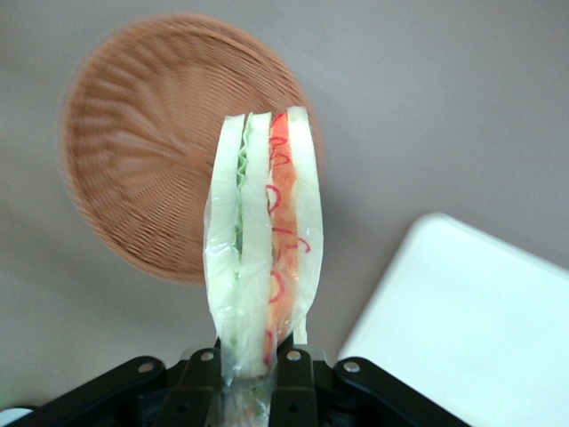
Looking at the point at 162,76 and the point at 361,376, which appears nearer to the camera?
the point at 361,376

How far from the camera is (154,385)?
0.11m

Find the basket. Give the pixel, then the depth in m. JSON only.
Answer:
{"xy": [143, 151], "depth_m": 0.422}

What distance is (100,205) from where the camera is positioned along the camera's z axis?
0.42 metres

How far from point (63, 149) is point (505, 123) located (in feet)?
1.66

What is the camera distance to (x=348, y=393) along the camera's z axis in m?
0.10

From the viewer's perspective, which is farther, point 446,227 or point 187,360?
point 446,227

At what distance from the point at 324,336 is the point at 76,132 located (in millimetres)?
404

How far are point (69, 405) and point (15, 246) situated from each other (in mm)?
502

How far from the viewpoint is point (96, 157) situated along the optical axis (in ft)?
1.35

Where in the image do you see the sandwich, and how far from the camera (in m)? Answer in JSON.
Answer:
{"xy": [264, 250], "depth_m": 0.144}

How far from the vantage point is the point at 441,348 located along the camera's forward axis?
472 mm

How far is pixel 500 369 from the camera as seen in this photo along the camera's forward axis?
1.554 feet

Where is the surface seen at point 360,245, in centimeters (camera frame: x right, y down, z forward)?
(9.5, 3.6, 44.5)

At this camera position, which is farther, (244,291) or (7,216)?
(7,216)

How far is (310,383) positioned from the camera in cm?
10.0

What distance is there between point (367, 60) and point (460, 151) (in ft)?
0.50

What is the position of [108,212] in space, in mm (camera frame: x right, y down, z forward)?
(-218, -7, 421)

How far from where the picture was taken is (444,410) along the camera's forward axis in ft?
0.30
